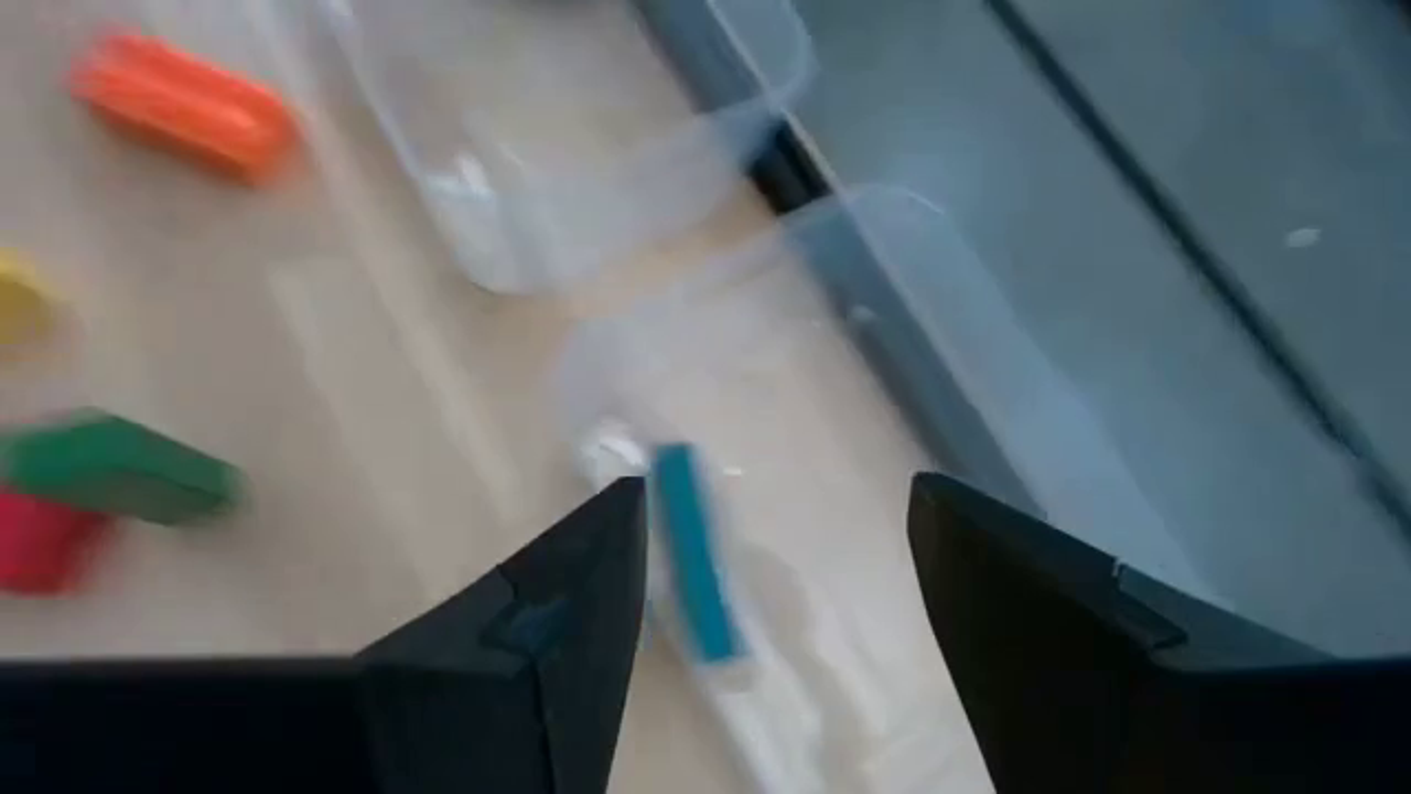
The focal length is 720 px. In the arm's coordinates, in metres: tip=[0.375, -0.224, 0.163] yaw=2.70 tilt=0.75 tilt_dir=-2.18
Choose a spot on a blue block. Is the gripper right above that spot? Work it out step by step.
Blue block: at (695, 567)
Where the gripper would land: (678, 606)
Error right in the picture ≈ 0.004 m
Error up in the picture ≈ 0.012 m
Picture right, in the arm's axes = (cos(yaw), sin(yaw)) = (cos(2.70), sin(2.70)) = (-0.904, 0.427)
Picture up, in the arm's axes = (-sin(yaw), cos(yaw)) = (-0.427, -0.904)
Move = error right × picture right + error up × picture up = 0.004 × (-0.904, 0.427) + 0.012 × (-0.427, -0.904) = (-0.009, -0.009) m
Target = tip + move = (0.375, -0.224) + (-0.009, -0.009) = (0.366, -0.233) m
Length of the move = √((-0.009)² + (-0.009)²) = 0.013 m
Lined up (within 0.02 m)? 0.013 < 0.02, so yes
